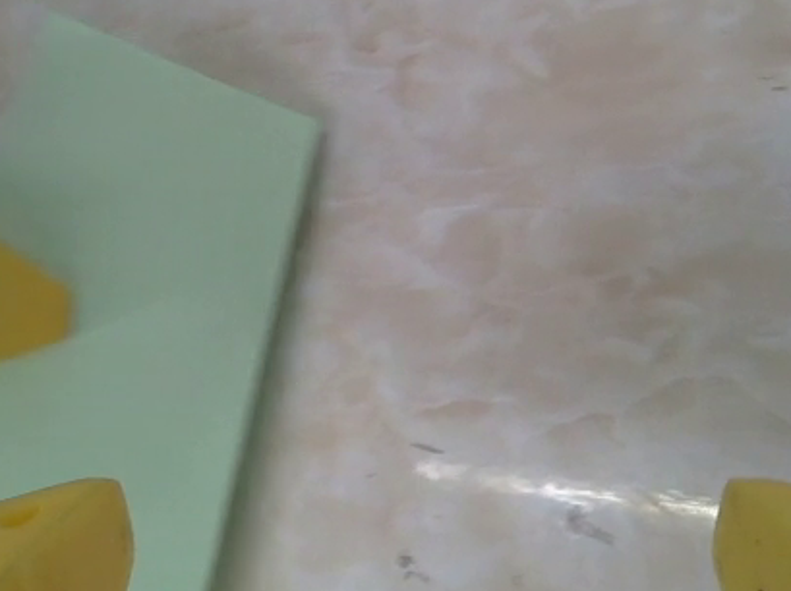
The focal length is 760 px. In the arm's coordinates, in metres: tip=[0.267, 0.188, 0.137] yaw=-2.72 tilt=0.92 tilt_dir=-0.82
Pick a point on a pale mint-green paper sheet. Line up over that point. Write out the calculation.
Pale mint-green paper sheet: at (146, 180)
Spot straight below the gripper: (607, 532)
Offset right in the image ≈ -0.122 m
Offset up in the image ≈ 0.103 m
Image right, in the arm's axes = (cos(yaw), sin(yaw)) = (cos(-2.72), sin(-2.72)) = (-0.912, -0.409)
Image up, in the arm's axes = (-sin(yaw), cos(yaw)) = (0.409, -0.912)
Move = offset right × image right + offset up × image up = -0.122 × (-0.912, -0.409) + 0.103 × (0.409, -0.912) = (0.153, -0.044) m
Target = tip + move = (0.267, 0.188) + (0.153, -0.044) = (0.420, 0.144) m
Length of the move = √(0.153² + (-0.044)²) = 0.159 m
Lined up before the move (within 0.02 m)? 0.159 ≥ 0.02, so no
